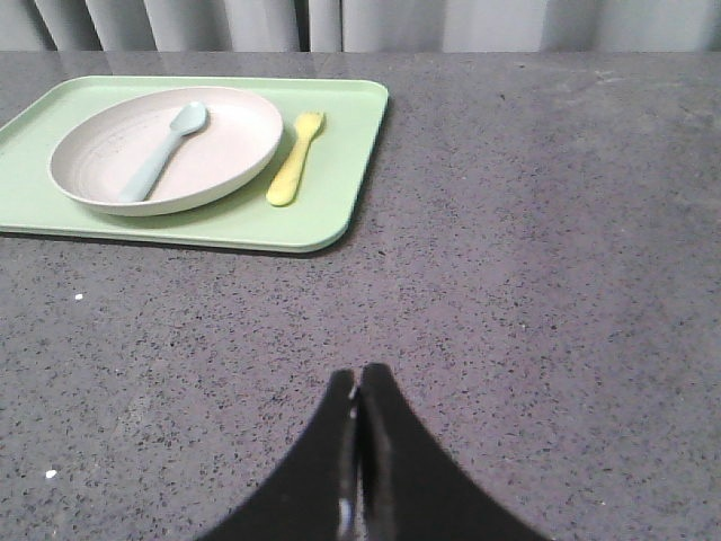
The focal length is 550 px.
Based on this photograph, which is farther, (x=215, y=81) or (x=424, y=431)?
(x=215, y=81)

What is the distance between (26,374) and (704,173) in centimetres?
50.0

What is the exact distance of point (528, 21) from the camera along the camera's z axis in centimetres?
62.0

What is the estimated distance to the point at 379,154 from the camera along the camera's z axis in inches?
19.40

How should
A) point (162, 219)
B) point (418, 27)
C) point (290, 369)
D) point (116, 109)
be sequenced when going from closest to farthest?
point (290, 369) → point (162, 219) → point (116, 109) → point (418, 27)

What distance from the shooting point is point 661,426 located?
28.2cm

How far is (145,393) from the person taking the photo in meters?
0.32

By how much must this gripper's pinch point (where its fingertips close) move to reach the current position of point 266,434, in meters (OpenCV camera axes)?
(-0.051, 0.062, 0.178)

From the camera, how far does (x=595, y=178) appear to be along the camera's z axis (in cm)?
44.2

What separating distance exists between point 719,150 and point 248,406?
1.389 ft

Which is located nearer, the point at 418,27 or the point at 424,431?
the point at 424,431

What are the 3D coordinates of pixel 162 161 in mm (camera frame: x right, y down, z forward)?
(-169, -83, 484)

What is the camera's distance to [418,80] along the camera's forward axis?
1.960 ft

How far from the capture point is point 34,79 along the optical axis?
2.190 ft

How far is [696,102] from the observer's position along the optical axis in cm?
52.0

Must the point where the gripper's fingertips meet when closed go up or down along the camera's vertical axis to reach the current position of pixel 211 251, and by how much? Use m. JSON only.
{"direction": "up", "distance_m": 0.036}

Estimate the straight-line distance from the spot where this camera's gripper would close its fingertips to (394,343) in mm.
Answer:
219

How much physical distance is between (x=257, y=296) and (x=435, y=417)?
14.5cm

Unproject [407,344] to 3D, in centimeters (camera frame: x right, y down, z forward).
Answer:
(3.0, 5.2, 33.2)

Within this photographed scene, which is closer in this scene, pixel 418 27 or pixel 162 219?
pixel 162 219

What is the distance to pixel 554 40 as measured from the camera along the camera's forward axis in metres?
0.63

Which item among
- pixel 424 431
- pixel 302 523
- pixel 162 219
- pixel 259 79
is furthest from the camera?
pixel 259 79

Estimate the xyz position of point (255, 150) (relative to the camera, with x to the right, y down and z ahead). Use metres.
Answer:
(-0.092, -0.097, 0.504)

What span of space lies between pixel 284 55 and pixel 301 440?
0.66 meters

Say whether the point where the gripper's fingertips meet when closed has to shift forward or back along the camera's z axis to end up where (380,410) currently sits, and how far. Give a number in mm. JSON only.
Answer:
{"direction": "back", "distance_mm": 24}

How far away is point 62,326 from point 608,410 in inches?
13.09

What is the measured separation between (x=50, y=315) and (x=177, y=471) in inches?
6.30
